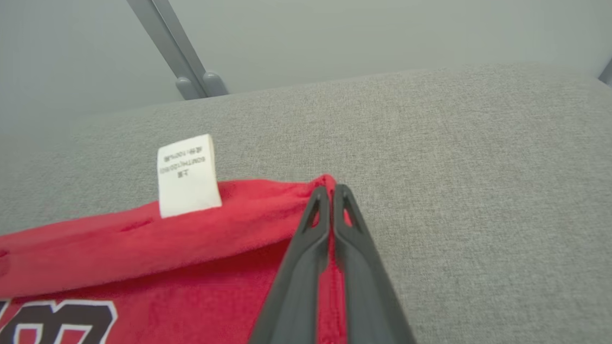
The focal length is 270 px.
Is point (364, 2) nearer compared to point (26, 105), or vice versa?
point (364, 2)

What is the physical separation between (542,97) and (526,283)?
0.590ft

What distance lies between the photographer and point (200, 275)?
0.502 feet

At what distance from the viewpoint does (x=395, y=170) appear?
0.191 m

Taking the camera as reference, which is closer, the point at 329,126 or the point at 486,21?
the point at 329,126

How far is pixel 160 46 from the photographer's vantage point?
575 mm

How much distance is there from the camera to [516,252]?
142 mm

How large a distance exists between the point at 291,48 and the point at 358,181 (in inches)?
18.34

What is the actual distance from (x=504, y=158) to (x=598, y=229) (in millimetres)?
67

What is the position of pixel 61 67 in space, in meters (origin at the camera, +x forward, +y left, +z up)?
(0.623, 0.562, 0.240)

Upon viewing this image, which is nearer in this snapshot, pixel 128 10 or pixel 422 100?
pixel 422 100

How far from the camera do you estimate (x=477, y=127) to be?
0.207m

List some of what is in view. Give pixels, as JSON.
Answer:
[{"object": "small white care label", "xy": [187, 176]}]

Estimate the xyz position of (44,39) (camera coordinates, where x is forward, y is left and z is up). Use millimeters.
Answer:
(570, 558, 282)

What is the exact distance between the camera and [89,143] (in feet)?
0.945

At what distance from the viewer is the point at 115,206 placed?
215mm

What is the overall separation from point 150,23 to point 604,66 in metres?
1.000

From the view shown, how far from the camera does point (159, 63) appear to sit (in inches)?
23.91
